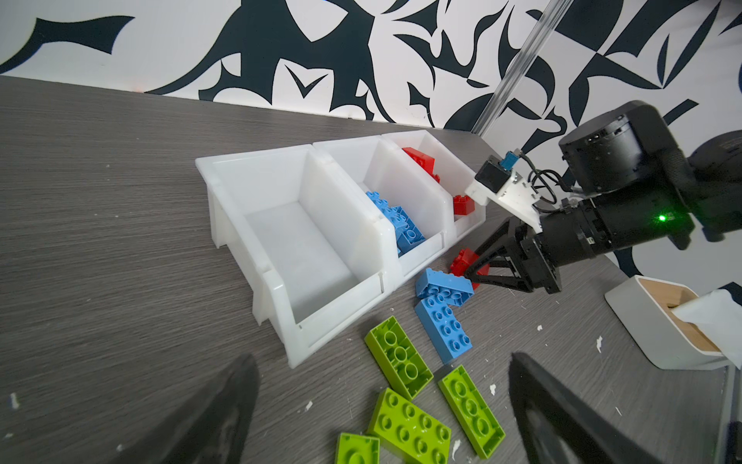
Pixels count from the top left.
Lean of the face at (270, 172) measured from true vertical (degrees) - 5 degrees
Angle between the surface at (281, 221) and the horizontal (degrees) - 2 degrees
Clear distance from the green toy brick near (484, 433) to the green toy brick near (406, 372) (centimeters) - 1.7 centimeters
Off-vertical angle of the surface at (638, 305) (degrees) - 0 degrees
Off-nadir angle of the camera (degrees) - 47 degrees
